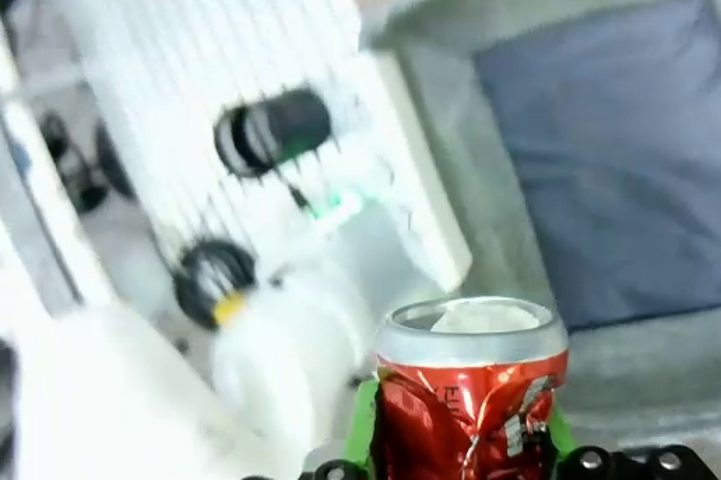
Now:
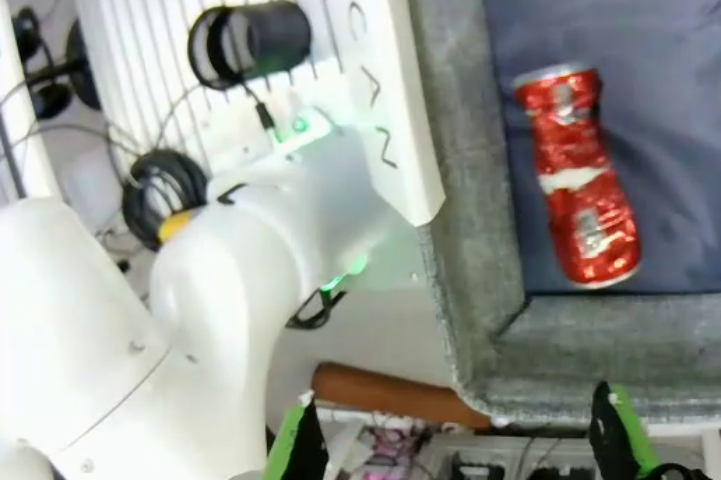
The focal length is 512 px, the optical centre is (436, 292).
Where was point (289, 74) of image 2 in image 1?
[316, 152]
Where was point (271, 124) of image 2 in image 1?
[306, 203]
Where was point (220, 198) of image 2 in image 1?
[269, 279]
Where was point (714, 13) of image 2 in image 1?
[693, 32]
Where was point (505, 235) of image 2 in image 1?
[536, 281]
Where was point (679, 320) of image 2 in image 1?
[714, 333]
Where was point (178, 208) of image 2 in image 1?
[229, 289]
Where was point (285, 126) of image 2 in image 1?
[320, 203]
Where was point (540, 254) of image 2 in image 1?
[573, 293]
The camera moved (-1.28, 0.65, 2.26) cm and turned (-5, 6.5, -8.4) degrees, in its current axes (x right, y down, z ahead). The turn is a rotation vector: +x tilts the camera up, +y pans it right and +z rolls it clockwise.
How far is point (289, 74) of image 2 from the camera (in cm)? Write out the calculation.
In image 1: (316, 152)
Lens distortion: too large to triangulate
Depth by eye: about 47.7 cm
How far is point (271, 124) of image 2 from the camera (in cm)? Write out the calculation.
In image 1: (306, 203)
Lens distortion: too large to triangulate
Depth by eye: about 47.3 cm
